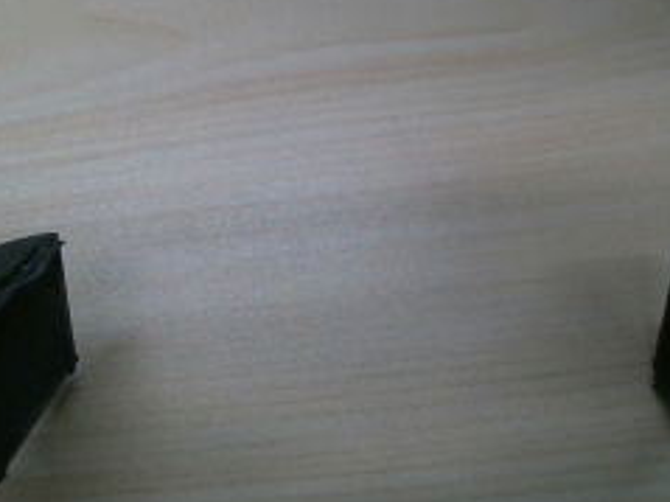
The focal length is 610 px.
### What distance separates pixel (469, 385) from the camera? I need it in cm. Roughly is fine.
Pixel (469, 385) has a depth from the camera of 10 centimeters.

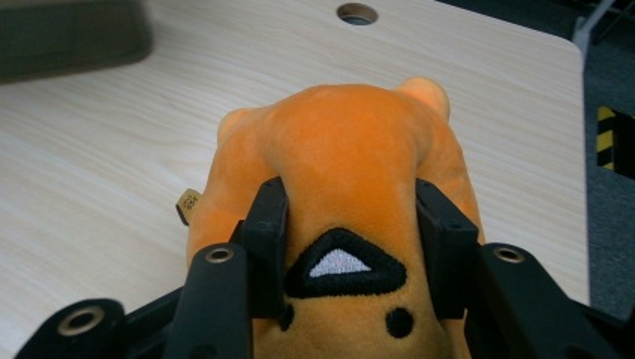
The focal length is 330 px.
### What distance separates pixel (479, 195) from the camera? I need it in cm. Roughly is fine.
Pixel (479, 195) has a depth from the camera of 25 centimeters.

